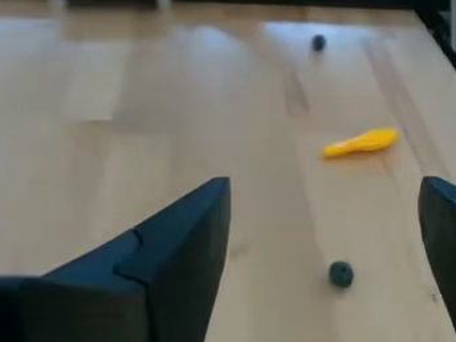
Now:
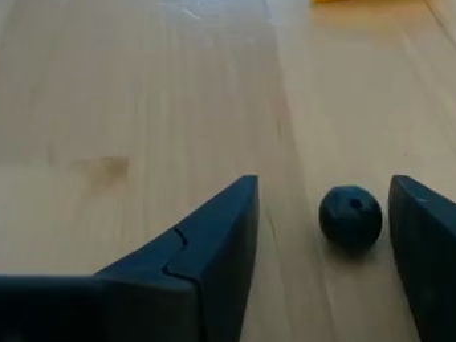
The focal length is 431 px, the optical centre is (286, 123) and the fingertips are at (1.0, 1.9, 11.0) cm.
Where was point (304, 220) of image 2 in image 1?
[320, 275]
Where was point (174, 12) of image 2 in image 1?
[256, 157]
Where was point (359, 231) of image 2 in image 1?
[345, 280]
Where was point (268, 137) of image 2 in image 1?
[304, 234]
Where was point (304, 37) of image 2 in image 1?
[320, 179]
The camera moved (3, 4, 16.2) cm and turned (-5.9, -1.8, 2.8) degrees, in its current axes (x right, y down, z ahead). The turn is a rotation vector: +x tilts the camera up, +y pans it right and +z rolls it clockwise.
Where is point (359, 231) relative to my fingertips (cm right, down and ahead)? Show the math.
Match in image 1: (345, 280)
Lens distortion: small
Without the rotation = (345, 280) rotated by (5.9, 1.8, -2.8) degrees = (363, 229)
Shift in x = 363 - 359 = 4 px, too small to triangulate
Depth by eye ≈ 10.0 cm
Right of the camera = (x - centre x) × depth / focal length = (359 - 286) × 10.0 / 431 = 1.7 cm
Down from the camera = (y - centre y) × depth / focal length = (231 - 123) × 10.0 / 431 = 2.5 cm
From the fingertips = (right, down, depth) - fingertips = (1.7, 2.5, 10.0) - (1.0, 1.9, 11.0) = (0.7, 0.6, -1.0) cm
Is that point where the fingertips would close? yes
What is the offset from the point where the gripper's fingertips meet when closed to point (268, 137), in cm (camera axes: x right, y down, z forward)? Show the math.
Match in image 1: (304, 234)
Lens distortion: small
Without the rotation = (304, 234) rotated by (5.9, 1.8, -2.8) degrees = (321, 187)
Shift in x = 321 - 268 = 53 px
Pixels from centre = 321 - 286 = 35 px
Depth = (focal length × move right - pixels from centre × move ahead) / shift = (431 × 3 - 35 × 16.2) / 53 = (1293 - 567) / 53 = 726 / 53 = 13.7 cm
Right of the camera = (x - centre x) × depth / focal length = (268 - 286) × 13.7 / 431 = -0.6 cm
Down from the camera = (y - centre y) × depth / focal length = (137 - 123) × 13.7 / 431 = 0.4 cm
From the fingertips = (right, down, depth) - fingertips = (-0.6, 0.4, 13.7) - (1.0, 1.9, 11.0) = (-1.6, -1.5, 2.7) cm
Is that point where the fingertips would close? no
